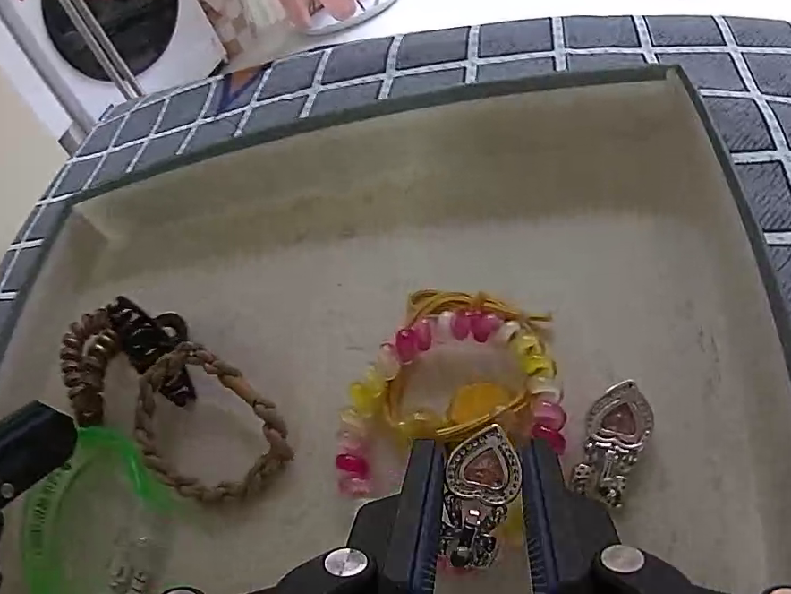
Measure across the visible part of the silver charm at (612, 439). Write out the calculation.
Physical span ≈ 1.5 cm
Endpoints: (586, 429), (641, 452)
Apparent span = √((641 - 586)² + (452 - 429)²) = 60 px
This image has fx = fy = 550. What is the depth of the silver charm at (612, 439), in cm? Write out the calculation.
Distance from the camera = focal length · physical span / apparent span = 550 · 1.5 / 60 = 13.8 cm
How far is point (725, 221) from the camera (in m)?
0.146
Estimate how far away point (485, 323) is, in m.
0.152
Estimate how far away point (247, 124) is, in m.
0.269
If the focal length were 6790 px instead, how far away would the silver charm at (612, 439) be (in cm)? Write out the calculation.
Distance from the camera = focal length · physical span / apparent span = 6790 · 1.5 / 60 = 169.8 cm
